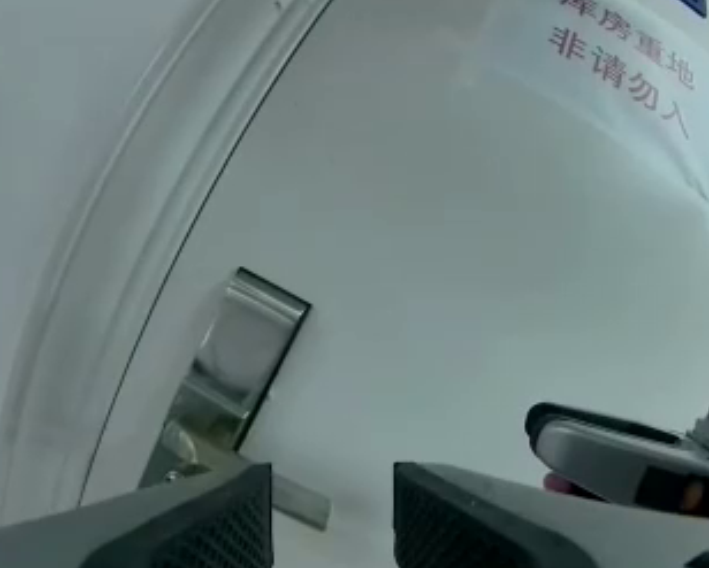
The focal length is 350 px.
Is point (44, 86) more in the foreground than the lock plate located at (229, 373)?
No.
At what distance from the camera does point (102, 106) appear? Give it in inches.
Roughly 11.7 inches from the viewpoint.
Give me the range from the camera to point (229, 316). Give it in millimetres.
About 268 millimetres.
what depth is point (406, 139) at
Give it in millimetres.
I'd say 288 millimetres.
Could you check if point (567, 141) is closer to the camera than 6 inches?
No.
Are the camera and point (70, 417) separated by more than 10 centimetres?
Yes.
